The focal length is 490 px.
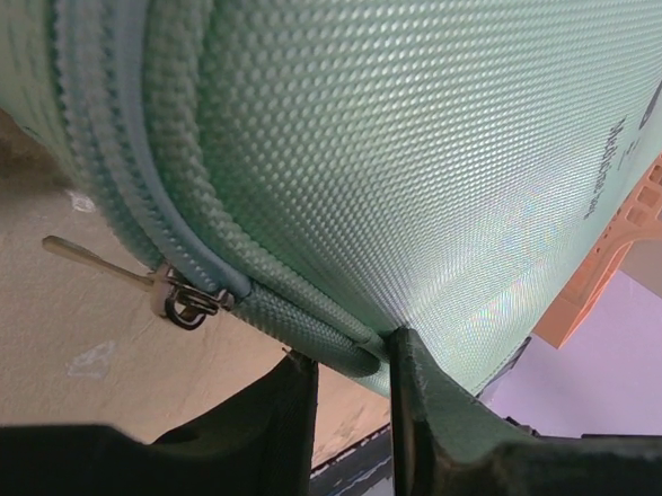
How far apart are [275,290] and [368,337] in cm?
3.6

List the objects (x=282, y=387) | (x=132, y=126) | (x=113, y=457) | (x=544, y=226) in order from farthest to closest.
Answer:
1. (x=544, y=226)
2. (x=282, y=387)
3. (x=132, y=126)
4. (x=113, y=457)

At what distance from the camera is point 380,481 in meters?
0.595

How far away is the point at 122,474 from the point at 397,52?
0.238 ft

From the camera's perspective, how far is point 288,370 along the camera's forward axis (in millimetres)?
110

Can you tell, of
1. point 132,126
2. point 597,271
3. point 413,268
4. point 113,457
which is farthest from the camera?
point 597,271

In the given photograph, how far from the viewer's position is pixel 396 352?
0.123 meters

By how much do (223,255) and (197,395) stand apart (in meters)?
0.170

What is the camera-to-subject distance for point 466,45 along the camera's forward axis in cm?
9.2

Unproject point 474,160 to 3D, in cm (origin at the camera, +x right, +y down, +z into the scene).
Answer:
(3.5, -2.1, 11.6)

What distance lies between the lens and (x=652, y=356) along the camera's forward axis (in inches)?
29.10

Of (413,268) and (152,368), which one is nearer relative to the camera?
(413,268)

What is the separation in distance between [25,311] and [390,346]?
109 millimetres

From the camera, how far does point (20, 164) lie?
0.430ft

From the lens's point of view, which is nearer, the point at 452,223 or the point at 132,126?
the point at 132,126

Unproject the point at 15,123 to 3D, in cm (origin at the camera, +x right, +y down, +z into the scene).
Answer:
(-7.5, -3.0, 12.5)

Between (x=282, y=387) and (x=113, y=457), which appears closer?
(x=113, y=457)

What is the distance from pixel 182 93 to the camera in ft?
0.228

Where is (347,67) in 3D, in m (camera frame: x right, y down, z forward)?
(0.003, -0.029, 0.079)

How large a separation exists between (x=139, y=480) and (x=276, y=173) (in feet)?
0.171

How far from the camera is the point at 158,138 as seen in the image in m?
0.073

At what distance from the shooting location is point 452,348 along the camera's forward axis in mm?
173

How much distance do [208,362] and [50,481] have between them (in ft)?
0.668
